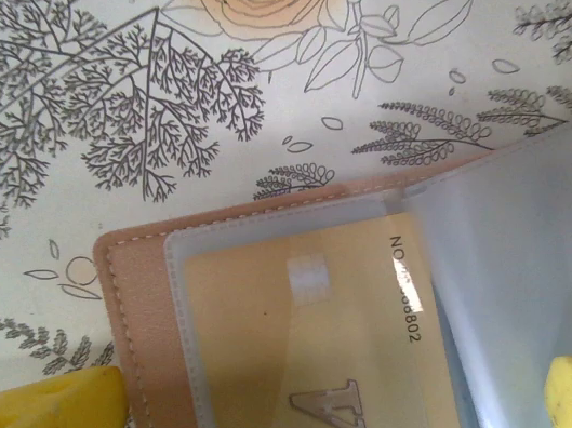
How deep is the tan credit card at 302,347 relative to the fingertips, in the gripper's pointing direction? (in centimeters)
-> 0.6cm
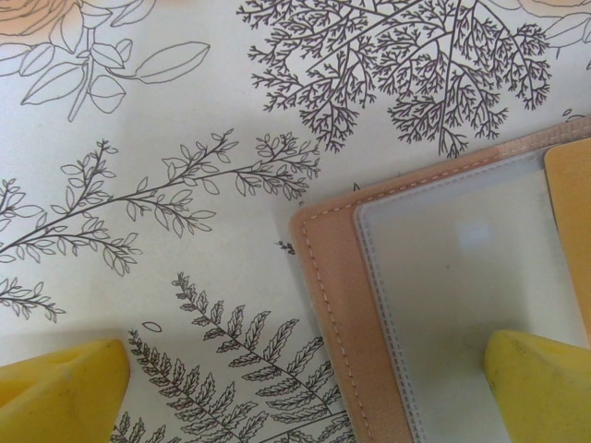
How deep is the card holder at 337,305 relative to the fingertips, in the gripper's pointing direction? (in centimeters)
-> 0.9cm
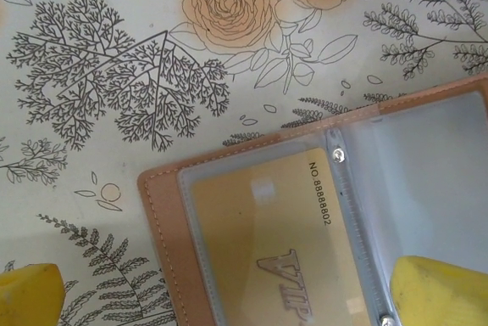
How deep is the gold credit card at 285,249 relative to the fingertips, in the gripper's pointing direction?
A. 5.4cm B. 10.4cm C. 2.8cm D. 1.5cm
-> C
